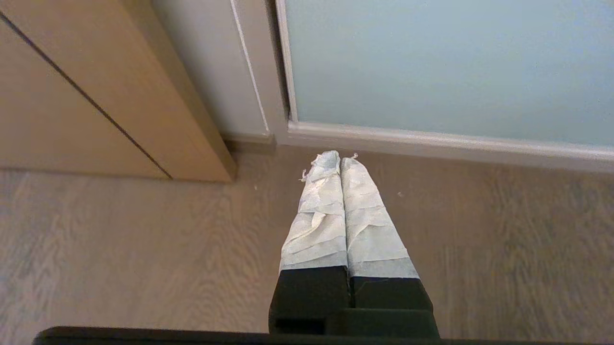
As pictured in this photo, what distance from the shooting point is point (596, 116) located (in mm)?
600

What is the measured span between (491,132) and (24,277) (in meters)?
1.015

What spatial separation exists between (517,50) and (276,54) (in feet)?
1.255

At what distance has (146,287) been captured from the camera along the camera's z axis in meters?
0.612

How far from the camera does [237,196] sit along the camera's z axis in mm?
709

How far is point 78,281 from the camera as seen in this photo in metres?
0.615

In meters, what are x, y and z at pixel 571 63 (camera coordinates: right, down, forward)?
(0.423, -0.180, 0.496)

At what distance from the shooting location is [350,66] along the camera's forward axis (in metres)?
0.547

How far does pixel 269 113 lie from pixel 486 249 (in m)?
0.551

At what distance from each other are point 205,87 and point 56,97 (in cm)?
22.4

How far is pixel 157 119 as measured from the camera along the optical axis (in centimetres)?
49.7

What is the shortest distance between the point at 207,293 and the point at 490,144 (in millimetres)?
693

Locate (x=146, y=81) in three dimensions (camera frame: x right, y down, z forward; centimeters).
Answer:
(-21.5, -12.7, 41.9)

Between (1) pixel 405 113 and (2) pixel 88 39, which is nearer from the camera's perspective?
(2) pixel 88 39

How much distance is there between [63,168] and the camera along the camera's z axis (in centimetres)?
70.5

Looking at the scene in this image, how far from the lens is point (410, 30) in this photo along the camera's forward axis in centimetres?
46.9

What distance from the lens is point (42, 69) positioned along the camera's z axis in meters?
0.413

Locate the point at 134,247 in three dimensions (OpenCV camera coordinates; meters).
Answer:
(-0.357, 0.149, 0.648)

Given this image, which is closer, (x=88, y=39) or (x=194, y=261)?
(x=88, y=39)

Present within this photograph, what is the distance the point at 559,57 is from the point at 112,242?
883 mm
